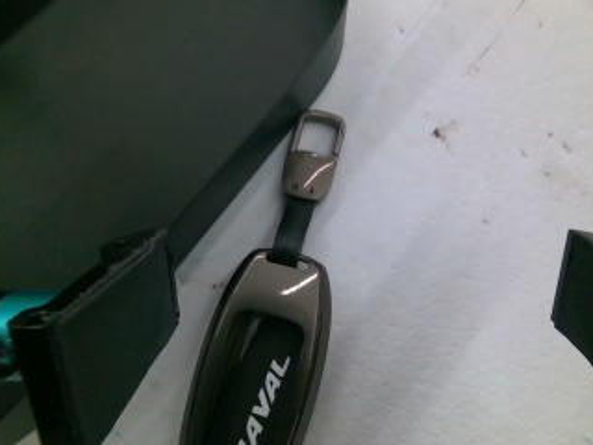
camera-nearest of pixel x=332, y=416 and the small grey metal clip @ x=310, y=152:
pixel x=332, y=416
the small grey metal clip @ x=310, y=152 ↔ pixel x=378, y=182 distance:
3.2cm
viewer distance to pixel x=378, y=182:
16.9cm
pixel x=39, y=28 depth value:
19.4cm
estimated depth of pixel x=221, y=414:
13.4cm
